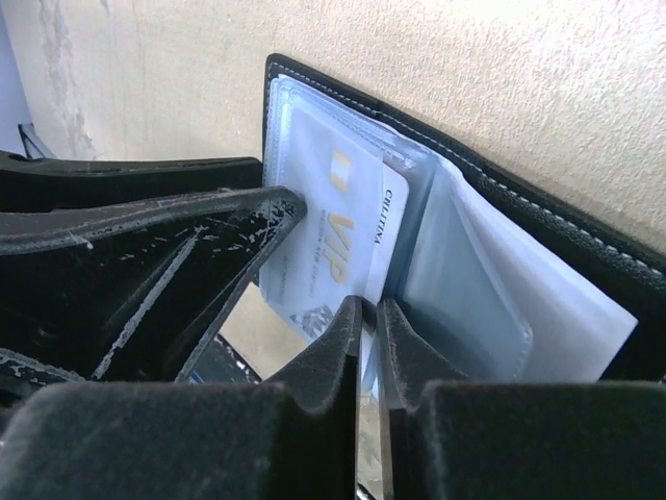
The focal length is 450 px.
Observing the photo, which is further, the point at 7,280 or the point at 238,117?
the point at 238,117

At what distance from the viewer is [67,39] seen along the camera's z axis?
0.37 metres

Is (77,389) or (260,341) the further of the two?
(260,341)

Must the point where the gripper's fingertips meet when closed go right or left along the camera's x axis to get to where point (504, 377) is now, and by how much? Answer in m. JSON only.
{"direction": "right", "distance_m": 0.033}

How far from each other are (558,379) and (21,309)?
0.14 meters

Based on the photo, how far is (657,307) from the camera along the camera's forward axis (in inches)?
3.34

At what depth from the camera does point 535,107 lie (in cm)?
9.9

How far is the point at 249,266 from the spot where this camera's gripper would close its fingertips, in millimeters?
41

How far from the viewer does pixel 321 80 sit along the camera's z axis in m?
0.15

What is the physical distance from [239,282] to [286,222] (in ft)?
0.08

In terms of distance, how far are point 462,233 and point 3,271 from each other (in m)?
0.12

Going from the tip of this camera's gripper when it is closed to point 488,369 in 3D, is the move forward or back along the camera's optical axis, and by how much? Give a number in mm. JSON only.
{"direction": "back", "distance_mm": 30}

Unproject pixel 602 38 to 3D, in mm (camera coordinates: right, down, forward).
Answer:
(53, -42, 85)

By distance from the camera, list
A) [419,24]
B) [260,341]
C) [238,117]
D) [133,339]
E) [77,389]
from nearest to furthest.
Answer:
1. [77,389]
2. [419,24]
3. [133,339]
4. [238,117]
5. [260,341]

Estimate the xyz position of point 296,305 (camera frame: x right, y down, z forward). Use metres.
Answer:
(-0.015, 0.023, 0.190)

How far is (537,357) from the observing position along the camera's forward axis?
10.6cm

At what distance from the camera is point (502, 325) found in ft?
0.37

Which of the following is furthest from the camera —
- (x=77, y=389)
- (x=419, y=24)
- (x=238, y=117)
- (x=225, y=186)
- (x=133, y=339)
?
(x=238, y=117)

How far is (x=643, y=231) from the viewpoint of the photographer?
0.289 ft

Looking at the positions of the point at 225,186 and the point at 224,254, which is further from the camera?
the point at 225,186

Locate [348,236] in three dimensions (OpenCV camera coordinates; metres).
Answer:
(0.005, -0.004, 0.147)

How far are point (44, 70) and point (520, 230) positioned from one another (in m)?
0.50

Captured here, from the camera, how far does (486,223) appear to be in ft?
0.35

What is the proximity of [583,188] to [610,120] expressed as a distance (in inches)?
0.60

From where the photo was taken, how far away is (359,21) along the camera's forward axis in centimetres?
13.3

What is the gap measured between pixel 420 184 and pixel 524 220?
0.098ft

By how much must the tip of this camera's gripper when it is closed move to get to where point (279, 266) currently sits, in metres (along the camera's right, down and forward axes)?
(-0.034, -0.011, 0.039)
